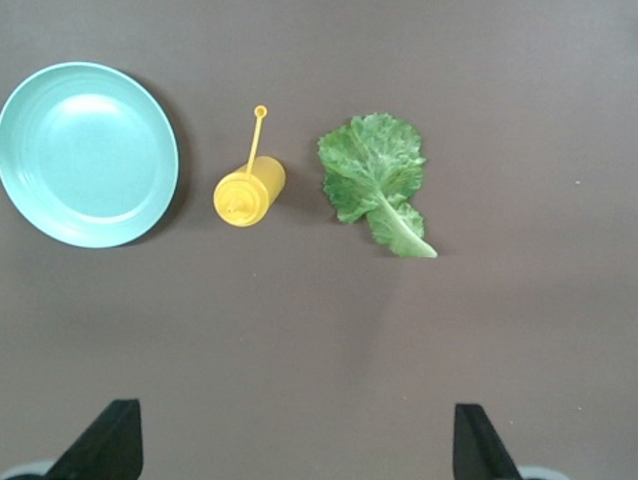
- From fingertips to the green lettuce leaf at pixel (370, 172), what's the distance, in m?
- around 0.432 m
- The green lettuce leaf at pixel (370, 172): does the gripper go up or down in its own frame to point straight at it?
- up
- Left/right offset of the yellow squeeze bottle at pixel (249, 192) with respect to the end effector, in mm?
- left 61 mm
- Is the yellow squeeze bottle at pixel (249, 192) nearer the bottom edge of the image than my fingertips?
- no
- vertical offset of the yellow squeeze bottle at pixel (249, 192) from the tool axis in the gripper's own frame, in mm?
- up 49 mm
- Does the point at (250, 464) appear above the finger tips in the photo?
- no
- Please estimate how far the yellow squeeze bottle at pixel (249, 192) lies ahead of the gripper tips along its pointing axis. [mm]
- around 296 mm
